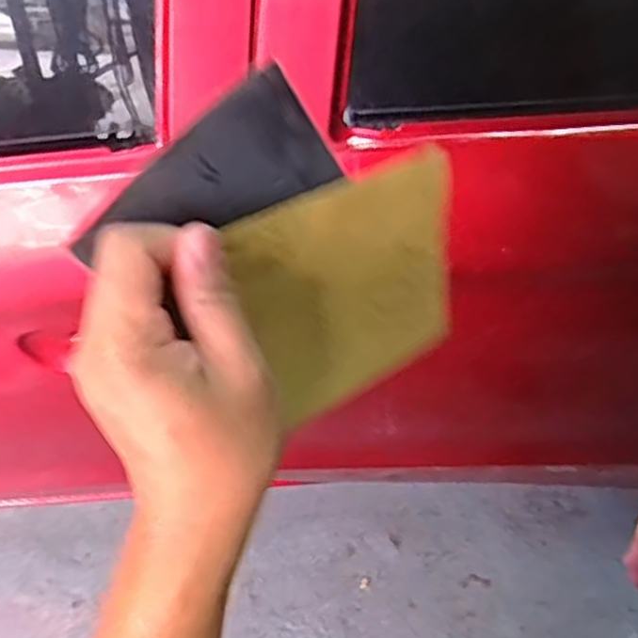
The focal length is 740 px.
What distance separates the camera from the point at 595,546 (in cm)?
151.0

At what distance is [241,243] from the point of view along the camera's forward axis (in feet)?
1.070

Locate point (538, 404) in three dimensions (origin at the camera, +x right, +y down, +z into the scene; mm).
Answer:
(366, 141, 1197)

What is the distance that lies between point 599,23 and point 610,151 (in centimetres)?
28.7

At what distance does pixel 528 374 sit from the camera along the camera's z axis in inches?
46.60

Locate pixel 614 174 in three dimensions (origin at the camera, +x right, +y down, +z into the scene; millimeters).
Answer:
(405, -197, 1005)

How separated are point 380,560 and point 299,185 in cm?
128.3

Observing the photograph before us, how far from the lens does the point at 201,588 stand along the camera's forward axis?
0.305m

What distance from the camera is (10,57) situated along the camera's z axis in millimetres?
1632

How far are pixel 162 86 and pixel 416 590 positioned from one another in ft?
3.631

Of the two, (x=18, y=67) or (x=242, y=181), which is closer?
(x=242, y=181)

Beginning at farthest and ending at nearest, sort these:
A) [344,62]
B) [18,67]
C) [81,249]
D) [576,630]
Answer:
1. [18,67]
2. [576,630]
3. [344,62]
4. [81,249]

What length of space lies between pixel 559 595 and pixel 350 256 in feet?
4.329

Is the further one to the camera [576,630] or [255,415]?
[576,630]

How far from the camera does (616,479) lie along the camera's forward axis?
1236 mm

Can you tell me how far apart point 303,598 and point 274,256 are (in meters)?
1.259

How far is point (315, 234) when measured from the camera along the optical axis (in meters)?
0.344

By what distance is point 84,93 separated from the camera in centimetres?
166.2

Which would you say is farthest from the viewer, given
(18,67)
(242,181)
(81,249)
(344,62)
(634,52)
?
(18,67)

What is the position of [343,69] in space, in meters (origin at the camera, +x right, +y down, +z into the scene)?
(0.025, -0.230, 0.709)

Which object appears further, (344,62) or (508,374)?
(508,374)

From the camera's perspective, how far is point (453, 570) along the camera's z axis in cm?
148.1

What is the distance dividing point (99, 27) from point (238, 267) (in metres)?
1.515
